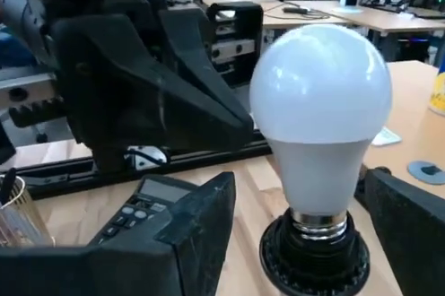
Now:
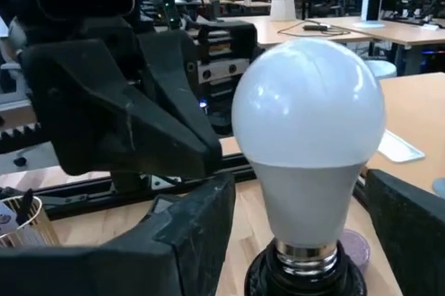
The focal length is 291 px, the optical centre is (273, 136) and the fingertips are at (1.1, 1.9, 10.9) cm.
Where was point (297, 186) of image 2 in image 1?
[312, 160]
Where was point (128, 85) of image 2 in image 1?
[154, 61]
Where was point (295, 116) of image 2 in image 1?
[311, 96]
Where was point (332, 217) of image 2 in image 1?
[344, 188]
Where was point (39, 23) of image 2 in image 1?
out of view
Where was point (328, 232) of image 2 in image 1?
[341, 201]
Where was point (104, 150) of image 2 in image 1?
[128, 125]
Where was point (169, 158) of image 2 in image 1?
[202, 133]
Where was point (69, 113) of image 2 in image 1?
[93, 91]
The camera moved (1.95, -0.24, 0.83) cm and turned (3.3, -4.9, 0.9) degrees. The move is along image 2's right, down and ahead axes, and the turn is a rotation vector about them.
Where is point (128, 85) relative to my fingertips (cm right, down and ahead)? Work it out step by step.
In image 1: (154, 61)
Lens distortion: small
With the camera's turn undone = (154, 61) rotated by (-3.3, 4.9, -0.9) degrees = (182, 82)
Shift in x = 182 - 128 = 54 px
Pixels from centre = 182 - 273 = -91 px
Depth = (focal length * move right - pixels from centre * move ahead) / shift = (291 * 1.95 - (-91) * 0.83) / 54 = (567.45 - (-75.53)) / 54 = 642.98 / 54 = 11.9 cm
Right of the camera = (x - centre x) * depth / focal length = (128 - 273) * 11.9 / 291 = -5.9 cm
Down from the camera = (y - centre y) * depth / focal length = (85 - 136) * 11.9 / 291 = -2.1 cm
From the fingertips = (right, down, depth) - fingertips = (-5.9, -2.1, 11.9) - (1.1, 1.9, 10.9) = (-7.0, -4.0, 1.0) cm
Would the fingertips close on that exact spot? no
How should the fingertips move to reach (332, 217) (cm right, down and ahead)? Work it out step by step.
In image 1: (344, 188)
Lens distortion: small
With the camera's turn undone = (344, 188) rotated by (-3.3, 4.9, -0.9) degrees = (373, 206)
Shift in x = 373 - 332 = 41 px
Pixels from centre = 373 - 273 = 100 px
Depth = (focal length * move right - pixels from centre * move ahead) / shift = (291 * 1.95 - 100 * 0.83) / 41 = (567.45 - 83) / 41 = 484.45 / 41 = 11.8 cm
Right of the camera = (x - centre x) * depth / focal length = (332 - 273) * 11.8 / 291 = 2.4 cm
Down from the camera = (y - centre y) * depth / focal length = (217 - 136) * 11.8 / 291 = 3.3 cm
From the fingertips = (right, down, depth) - fingertips = (2.4, 3.3, 11.8) - (1.1, 1.9, 10.9) = (1.3, 1.4, 0.9) cm
Would the fingertips close on that exact spot? maybe
